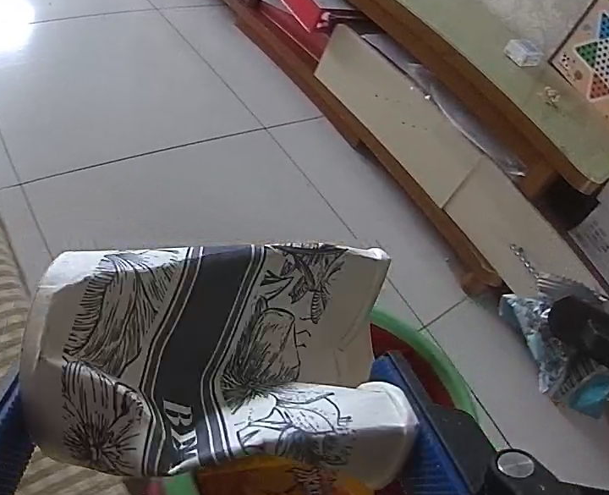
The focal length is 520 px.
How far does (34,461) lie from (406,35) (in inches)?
42.23

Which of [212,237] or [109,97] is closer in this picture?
[212,237]

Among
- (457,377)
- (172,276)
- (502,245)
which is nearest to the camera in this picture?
(172,276)

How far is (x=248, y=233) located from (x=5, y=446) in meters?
0.93

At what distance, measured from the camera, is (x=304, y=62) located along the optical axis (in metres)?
1.33

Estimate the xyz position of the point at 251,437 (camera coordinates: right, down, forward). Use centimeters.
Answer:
(-0.9, 3.5, 9.0)

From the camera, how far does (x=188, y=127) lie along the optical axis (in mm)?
1137

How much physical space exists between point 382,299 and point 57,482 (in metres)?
0.85

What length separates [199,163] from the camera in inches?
42.41

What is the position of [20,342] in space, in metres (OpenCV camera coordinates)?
(-0.167, 0.059, 0.274)

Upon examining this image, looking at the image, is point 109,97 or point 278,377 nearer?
point 278,377

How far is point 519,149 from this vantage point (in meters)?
0.96

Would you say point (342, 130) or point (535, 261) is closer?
point (535, 261)

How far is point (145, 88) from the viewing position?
117.2cm

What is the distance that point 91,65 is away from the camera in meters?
1.16

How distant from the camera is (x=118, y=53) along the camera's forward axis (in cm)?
121.9

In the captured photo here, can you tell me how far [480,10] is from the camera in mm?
1224

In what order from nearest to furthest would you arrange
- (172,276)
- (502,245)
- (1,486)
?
(1,486) → (172,276) → (502,245)

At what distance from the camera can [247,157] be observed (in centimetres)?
114.5

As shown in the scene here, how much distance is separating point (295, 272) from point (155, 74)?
1.24 m

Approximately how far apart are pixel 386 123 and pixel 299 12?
362 millimetres

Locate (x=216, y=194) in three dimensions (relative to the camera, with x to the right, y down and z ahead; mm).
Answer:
(-177, -108, 1042)

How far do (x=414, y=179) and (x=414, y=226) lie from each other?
10.9 cm
